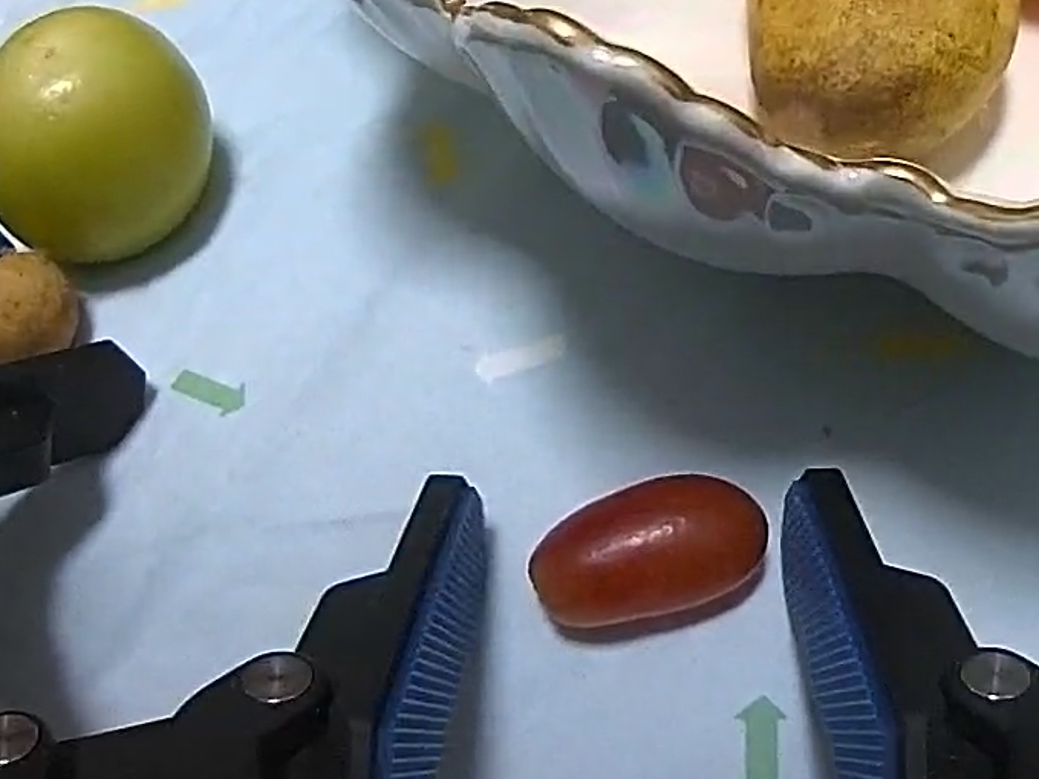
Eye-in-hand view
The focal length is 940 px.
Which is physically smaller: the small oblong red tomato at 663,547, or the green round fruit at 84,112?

the small oblong red tomato

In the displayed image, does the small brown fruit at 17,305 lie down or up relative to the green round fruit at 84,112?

down

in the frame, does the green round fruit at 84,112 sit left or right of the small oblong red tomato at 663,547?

left

